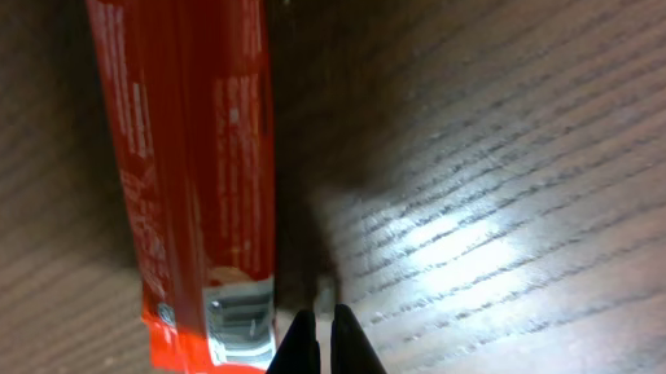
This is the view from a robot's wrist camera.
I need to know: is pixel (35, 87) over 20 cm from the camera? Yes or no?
no
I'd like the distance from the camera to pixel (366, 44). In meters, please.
0.075 m
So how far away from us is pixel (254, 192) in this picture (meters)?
0.075 m
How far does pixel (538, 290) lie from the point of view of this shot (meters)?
0.098 m
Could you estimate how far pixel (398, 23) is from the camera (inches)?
2.9 in
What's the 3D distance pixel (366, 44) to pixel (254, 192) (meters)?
0.033 m
